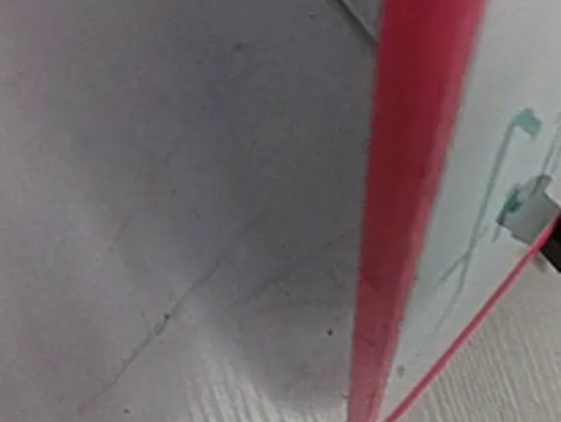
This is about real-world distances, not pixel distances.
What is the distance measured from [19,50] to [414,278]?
0.173 m

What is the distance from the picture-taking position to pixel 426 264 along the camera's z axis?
0.086m

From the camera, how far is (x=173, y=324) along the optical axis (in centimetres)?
21.5

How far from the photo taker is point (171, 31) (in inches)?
8.98

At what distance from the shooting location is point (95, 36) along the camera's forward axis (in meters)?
0.220

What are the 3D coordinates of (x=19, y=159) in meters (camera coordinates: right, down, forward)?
(-0.081, -0.015, 0.208)

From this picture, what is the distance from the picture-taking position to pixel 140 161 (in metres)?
0.219

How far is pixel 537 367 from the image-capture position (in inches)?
9.85

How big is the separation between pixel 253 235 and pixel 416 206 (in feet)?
0.529

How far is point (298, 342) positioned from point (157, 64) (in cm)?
10.2

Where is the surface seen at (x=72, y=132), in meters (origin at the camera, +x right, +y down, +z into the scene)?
(-0.066, -0.024, 0.214)

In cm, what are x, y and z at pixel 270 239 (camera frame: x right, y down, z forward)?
(-0.3, 0.9, 22.8)

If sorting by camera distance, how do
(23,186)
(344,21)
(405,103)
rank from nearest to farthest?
(405,103) → (23,186) → (344,21)

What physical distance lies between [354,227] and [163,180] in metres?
0.066

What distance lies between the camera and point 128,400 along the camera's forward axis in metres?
0.208

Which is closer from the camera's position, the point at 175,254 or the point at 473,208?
the point at 473,208

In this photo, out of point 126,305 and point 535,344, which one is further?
point 535,344

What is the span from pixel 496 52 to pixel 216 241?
6.80 inches

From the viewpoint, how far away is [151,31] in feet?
0.742

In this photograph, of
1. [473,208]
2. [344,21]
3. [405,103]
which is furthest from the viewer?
[344,21]

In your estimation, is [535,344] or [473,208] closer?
[473,208]

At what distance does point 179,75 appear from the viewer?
8.93 inches
